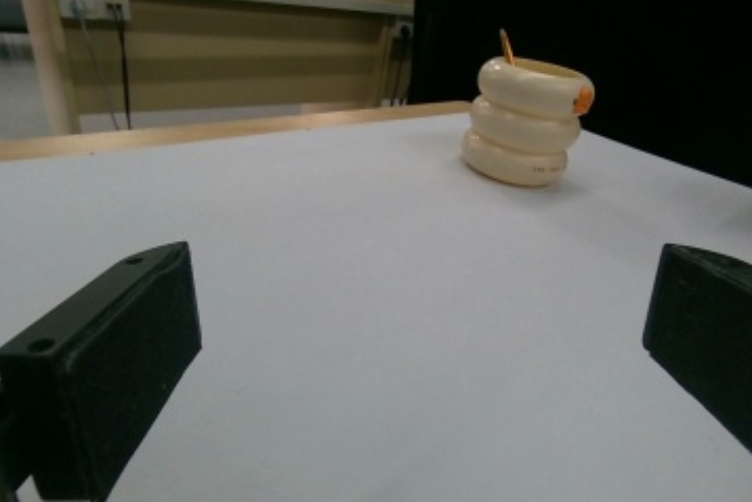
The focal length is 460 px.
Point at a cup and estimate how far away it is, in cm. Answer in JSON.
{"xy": [536, 97], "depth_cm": 37.9}
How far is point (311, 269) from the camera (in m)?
0.265
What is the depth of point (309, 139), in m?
0.451
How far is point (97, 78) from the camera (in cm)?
132.4
